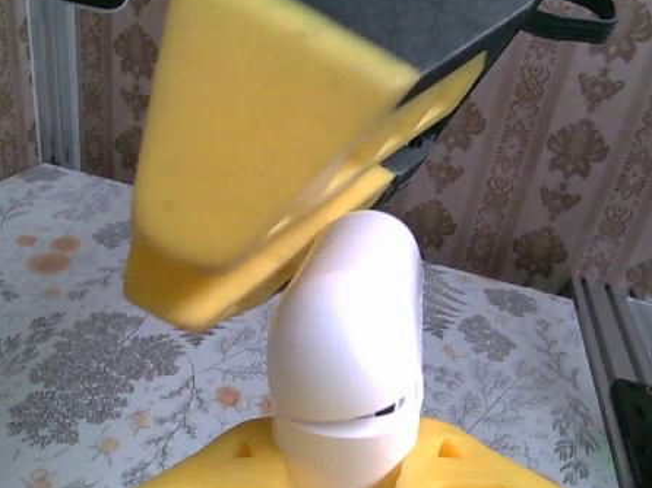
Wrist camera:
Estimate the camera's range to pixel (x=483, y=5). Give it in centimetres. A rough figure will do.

8

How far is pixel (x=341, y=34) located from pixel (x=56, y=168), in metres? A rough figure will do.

0.79

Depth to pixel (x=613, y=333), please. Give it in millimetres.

606

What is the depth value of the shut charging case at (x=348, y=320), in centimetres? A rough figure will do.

7

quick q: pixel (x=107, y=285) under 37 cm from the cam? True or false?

false

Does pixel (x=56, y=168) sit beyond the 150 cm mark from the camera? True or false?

false

